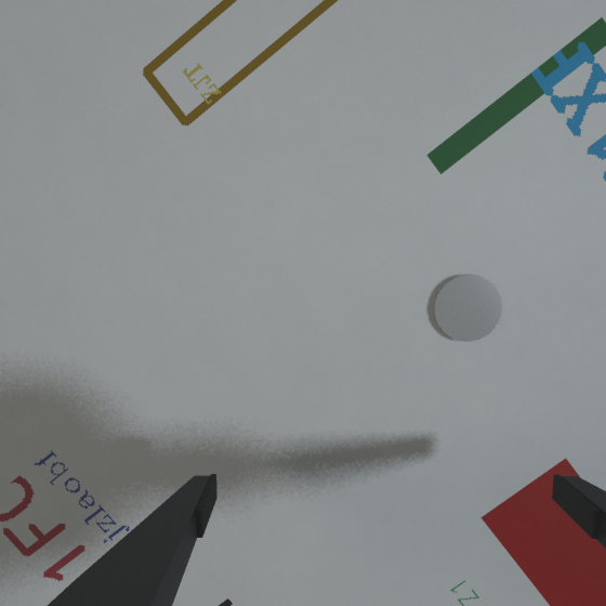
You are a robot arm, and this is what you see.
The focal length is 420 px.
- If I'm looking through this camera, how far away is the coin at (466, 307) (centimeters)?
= 12.9
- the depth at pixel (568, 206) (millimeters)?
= 128
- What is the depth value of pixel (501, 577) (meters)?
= 0.141
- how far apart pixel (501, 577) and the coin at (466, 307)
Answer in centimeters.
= 9.4
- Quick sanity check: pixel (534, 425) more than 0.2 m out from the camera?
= no
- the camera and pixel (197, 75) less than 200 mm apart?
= yes
